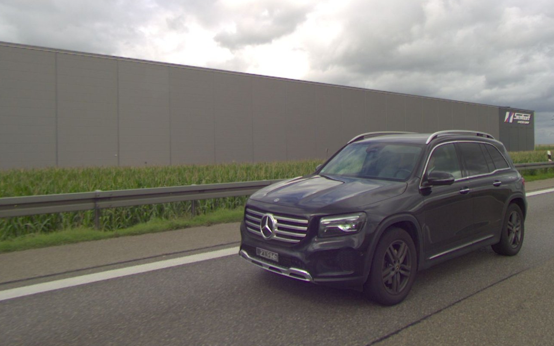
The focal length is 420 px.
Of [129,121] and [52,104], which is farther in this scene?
[129,121]

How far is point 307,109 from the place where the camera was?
7720cm

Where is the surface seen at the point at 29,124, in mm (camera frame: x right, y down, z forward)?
(-28662, -5475, 48859)

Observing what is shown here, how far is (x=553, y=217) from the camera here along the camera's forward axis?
8.91 metres

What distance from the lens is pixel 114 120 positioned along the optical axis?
55.1 metres

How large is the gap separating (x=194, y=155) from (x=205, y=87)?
33.4ft

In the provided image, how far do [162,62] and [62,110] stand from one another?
14829 millimetres

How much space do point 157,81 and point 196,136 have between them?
9576 millimetres

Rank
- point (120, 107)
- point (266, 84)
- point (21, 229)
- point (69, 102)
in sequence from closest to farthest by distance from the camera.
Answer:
point (21, 229)
point (69, 102)
point (120, 107)
point (266, 84)

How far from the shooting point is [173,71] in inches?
2365

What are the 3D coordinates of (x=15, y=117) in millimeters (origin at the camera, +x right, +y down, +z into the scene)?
(-29731, -6104, 47939)

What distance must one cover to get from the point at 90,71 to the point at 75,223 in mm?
44139

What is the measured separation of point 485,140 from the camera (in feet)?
19.2

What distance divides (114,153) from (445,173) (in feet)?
182

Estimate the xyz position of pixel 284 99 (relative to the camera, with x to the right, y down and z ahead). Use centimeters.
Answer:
(132, -1241, 7367)

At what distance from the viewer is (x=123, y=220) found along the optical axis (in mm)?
14818

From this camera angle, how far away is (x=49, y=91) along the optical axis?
5005 centimetres

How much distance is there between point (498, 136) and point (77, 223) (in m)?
11.2

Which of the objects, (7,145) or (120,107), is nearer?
(7,145)

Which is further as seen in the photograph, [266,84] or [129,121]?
[266,84]

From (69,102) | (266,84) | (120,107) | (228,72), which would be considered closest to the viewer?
(69,102)

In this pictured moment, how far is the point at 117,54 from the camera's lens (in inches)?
2163

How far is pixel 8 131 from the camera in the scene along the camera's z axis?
4755 cm
